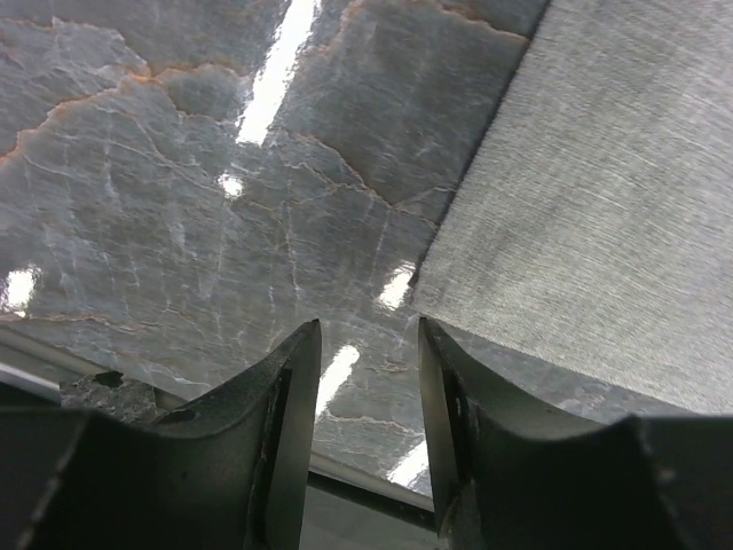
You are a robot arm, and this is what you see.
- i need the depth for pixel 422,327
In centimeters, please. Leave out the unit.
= 15.6
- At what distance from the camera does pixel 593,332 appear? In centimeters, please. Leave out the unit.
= 16.7
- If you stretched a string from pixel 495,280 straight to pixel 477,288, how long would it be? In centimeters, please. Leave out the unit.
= 0.7
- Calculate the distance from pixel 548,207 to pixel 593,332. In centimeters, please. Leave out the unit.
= 5.6
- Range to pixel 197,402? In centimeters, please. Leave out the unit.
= 8.4
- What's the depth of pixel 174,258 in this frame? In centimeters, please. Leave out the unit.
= 15.8
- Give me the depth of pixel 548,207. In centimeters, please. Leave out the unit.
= 14.3
